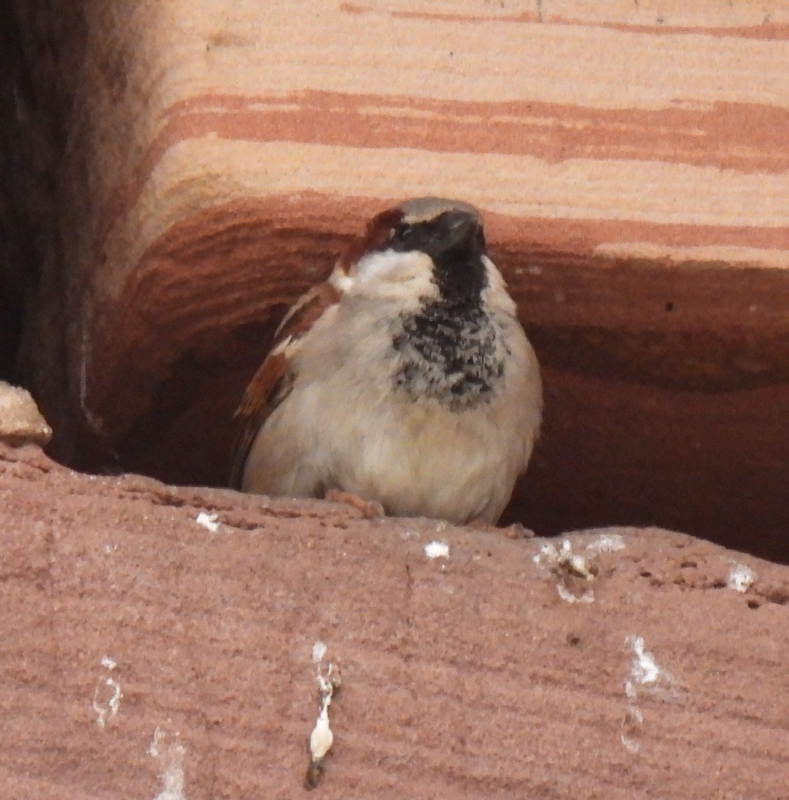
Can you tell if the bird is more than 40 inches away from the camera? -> no
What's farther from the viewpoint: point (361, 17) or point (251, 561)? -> point (361, 17)
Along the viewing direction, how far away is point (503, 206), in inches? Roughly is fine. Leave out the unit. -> 21
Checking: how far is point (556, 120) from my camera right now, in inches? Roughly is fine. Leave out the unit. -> 22
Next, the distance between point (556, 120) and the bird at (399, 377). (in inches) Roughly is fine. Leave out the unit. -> 3
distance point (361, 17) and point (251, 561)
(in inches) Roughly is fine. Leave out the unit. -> 6
